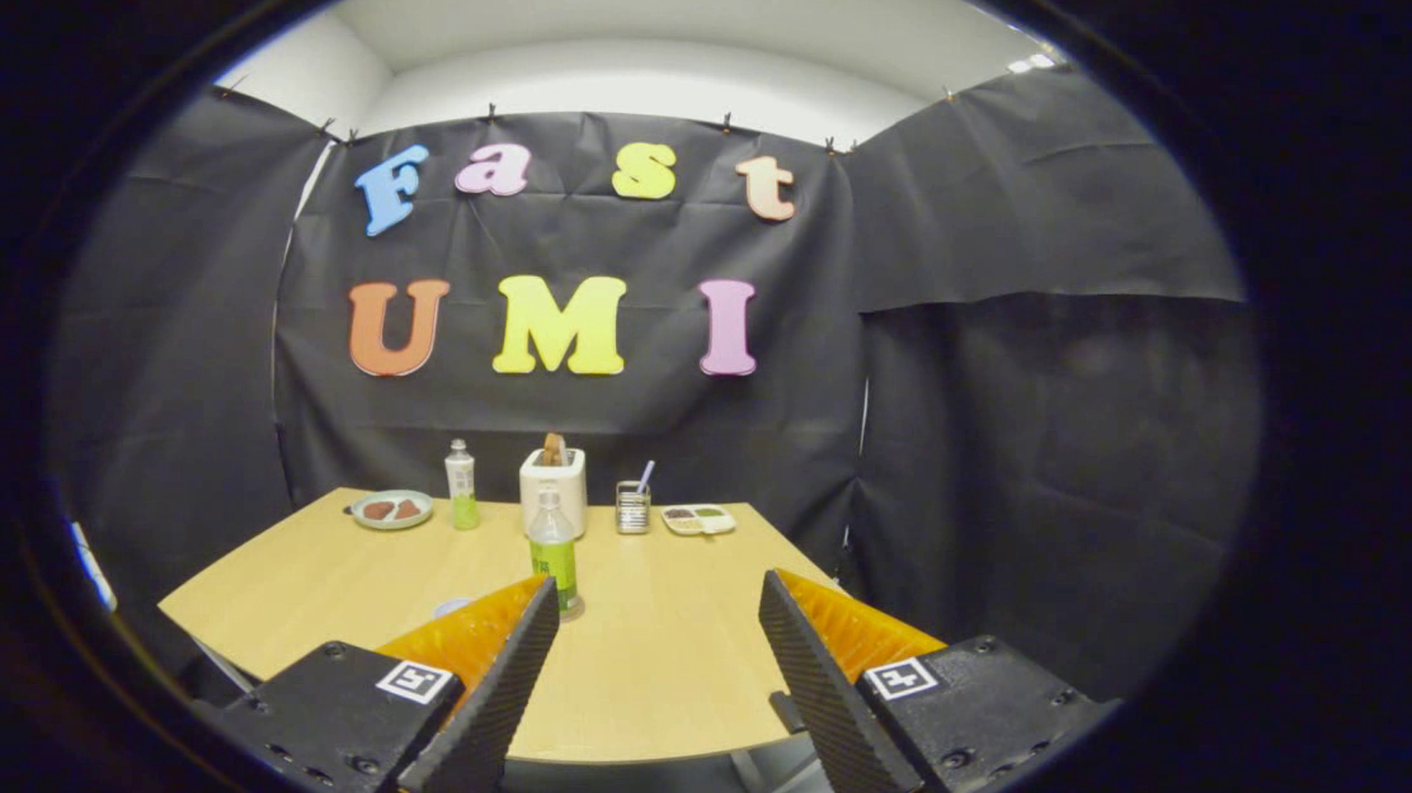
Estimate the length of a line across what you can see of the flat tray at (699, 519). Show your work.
True span ≈ 16.1 cm
Opposite edges: (663, 520), (734, 520)
Span in the image = 734 − 663 = 71 px
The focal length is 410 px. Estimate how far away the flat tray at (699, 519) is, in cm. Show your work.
Distance = focal length × true span / span in the image = 410 × 16.1 / 71 = 93.0 cm
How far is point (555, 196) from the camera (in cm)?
98.3
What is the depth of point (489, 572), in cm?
61.0
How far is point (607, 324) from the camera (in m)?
1.05
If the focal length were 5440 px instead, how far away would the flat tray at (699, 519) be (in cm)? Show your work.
Distance = focal length × true span / span in the image = 5440 × 16.1 / 71 = 1233.6 cm
